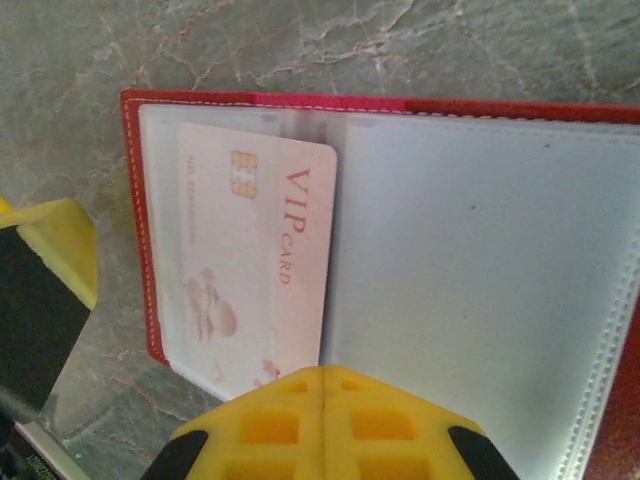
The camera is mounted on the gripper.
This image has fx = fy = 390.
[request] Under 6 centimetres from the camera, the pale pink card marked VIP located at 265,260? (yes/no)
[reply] No.
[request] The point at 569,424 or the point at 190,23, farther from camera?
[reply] point at 190,23
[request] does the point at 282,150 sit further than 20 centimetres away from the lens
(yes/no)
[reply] No.
